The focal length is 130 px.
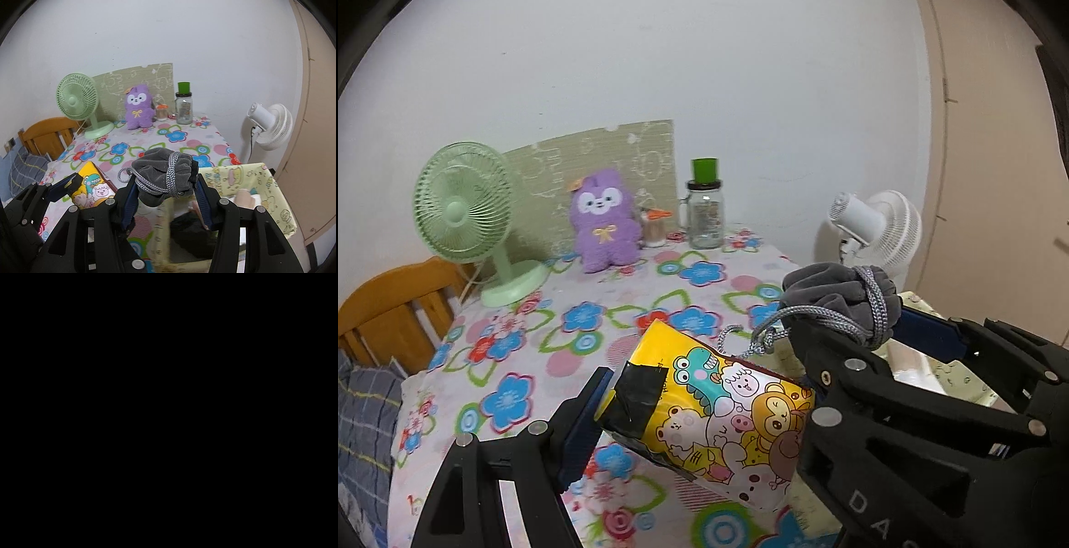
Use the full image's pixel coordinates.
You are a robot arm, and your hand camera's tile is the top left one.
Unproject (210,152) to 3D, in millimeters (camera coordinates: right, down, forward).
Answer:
(137, 27, 392)

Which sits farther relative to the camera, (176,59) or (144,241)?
(176,59)

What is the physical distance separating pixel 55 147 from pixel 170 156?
1068mm

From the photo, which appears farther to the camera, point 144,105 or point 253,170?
point 144,105

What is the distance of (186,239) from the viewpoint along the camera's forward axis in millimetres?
147

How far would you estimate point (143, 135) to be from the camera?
0.52 metres

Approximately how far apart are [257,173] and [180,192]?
0.19 metres

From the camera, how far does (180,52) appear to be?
518 mm

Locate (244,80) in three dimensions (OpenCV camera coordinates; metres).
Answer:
(0.445, -0.366, 0.583)

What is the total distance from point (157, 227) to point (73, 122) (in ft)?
2.61

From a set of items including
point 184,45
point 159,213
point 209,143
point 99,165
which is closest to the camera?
point 159,213

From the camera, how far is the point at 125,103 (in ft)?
1.91

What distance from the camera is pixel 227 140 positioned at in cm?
80.0

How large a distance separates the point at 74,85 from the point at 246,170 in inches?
23.57

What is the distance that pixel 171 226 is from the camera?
6.52 inches

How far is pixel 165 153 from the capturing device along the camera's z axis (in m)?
0.11

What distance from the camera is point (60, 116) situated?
0.64 metres
